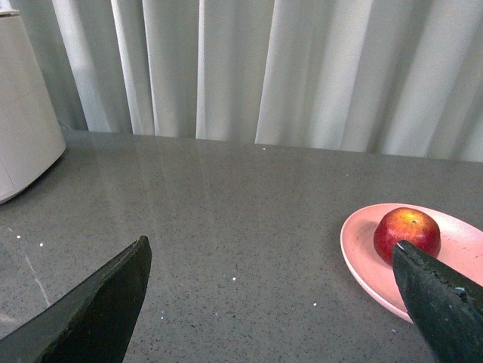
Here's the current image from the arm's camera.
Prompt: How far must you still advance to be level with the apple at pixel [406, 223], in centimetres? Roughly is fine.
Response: Around 22 centimetres to go.

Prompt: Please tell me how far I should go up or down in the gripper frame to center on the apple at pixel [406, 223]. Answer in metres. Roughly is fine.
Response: Shift 0.16 metres down.

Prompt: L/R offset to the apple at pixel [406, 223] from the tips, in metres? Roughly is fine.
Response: Probably 0.20 metres right.

